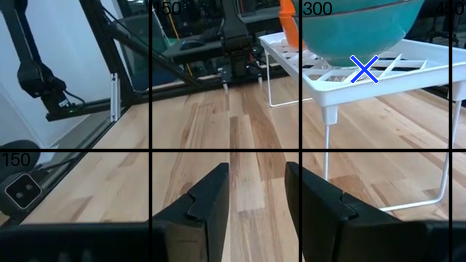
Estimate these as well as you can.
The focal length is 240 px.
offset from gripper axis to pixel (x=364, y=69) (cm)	right by 11.0 and up by 3.3
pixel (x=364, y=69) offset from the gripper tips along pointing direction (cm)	13.4
